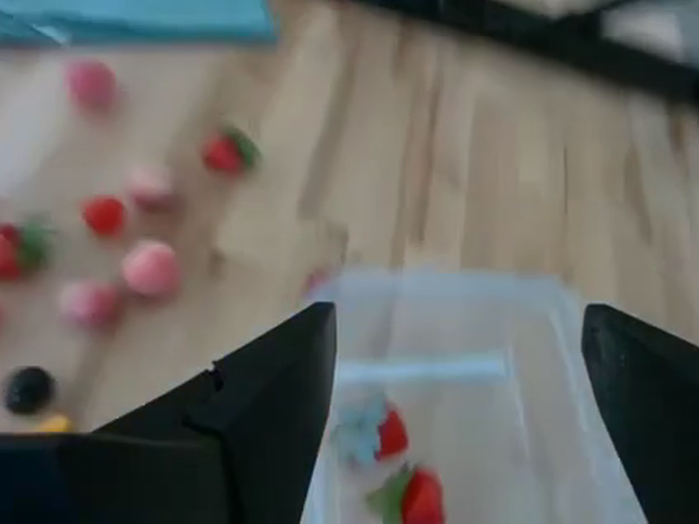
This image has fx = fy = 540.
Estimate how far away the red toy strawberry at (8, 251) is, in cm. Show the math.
Real span ≈ 3.4 cm
Edge pixels: (8, 223), (8, 279)
Span in the image = 279 - 223 = 56 px
Distance from the camera = focal length * real span / span in the image = 540 * 3.4 / 56 = 32.8 cm
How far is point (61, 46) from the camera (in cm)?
42.4
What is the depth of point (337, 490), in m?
0.304
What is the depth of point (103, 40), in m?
0.436
